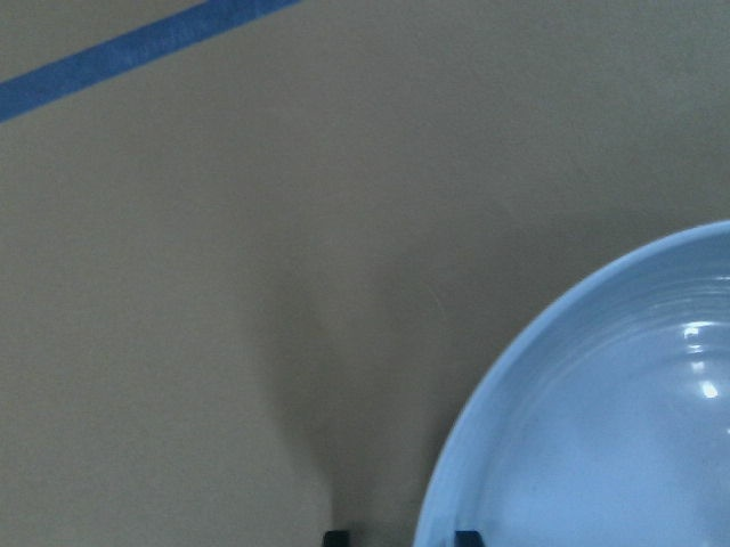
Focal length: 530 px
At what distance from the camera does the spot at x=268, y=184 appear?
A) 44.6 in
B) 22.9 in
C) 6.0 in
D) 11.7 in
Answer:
C)
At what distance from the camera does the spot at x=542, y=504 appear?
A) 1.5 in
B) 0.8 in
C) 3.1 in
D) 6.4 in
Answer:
D)
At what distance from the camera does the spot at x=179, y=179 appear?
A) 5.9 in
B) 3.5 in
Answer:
A)
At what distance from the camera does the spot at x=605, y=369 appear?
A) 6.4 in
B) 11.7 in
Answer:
A)
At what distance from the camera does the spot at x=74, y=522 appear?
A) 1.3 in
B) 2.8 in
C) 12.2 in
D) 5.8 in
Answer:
D)
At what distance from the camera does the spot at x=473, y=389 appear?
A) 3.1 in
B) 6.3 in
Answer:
B)
